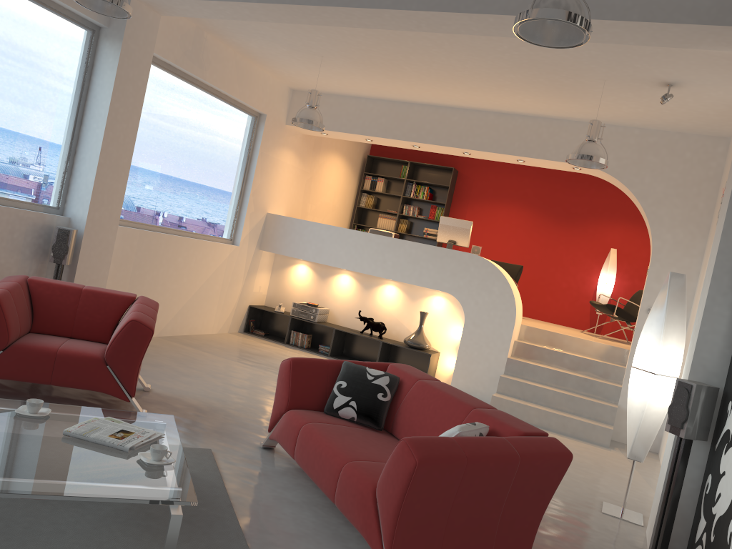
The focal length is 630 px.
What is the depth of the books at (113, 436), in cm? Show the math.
Opposite edges: (63, 430), (163, 436)
Actual size ≈ 49.5 cm
Size in the image = √((163 − 63)² + (436 − 430)²) = 100 px
Distance = focal length × actual size / size in the image = 630 × 49.5 / 100 = 311.9 cm
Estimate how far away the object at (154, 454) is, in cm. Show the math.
Opposite edges: (138, 453), (171, 453)
Actual size ≈ 15.3 cm
Size in the image = 171 − 138 = 33 px
Distance = focal length × actual size / size in the image = 630 × 15.3 / 33 = 292.1 cm
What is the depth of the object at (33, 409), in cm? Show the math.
Opposite edges: (15, 409), (51, 411)
Actual size ≈ 18.2 cm
Size in the image = √((51 − 15)² + (411 − 409)²) = 36 px
Distance = focal length × actual size / size in the image = 630 × 18.2 / 36 = 318.5 cm
